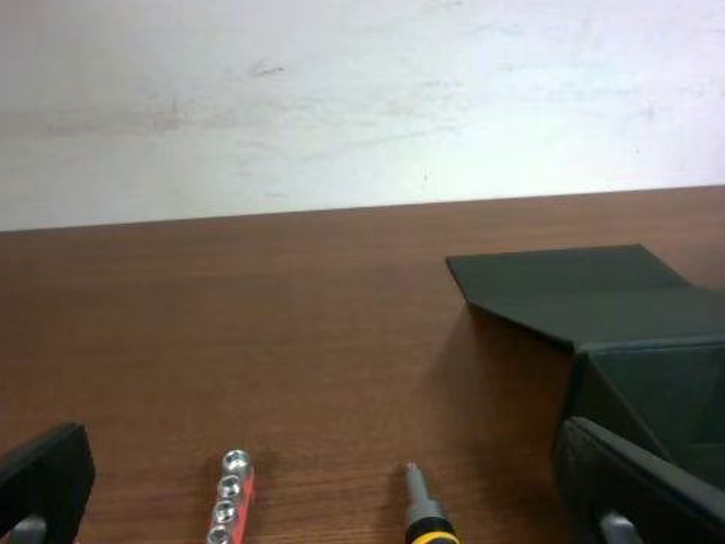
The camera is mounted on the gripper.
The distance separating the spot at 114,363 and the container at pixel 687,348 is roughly 38.2 cm.
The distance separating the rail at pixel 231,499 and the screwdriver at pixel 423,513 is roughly 9.8 cm.
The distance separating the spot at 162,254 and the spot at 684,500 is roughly 53.6 cm.
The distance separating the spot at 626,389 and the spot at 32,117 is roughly 63.0 cm.
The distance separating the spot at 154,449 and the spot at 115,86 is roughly 42.1 cm.
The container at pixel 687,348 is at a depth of 26.6 cm.
